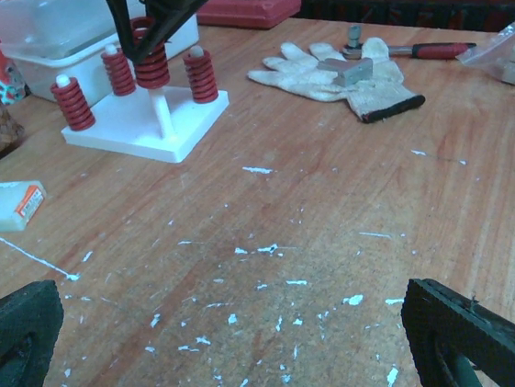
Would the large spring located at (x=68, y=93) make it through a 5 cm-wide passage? Yes
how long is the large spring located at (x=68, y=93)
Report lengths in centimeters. Roughly 6.2 cm at its longest.
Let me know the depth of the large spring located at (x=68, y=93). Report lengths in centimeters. Around 37.4 cm.
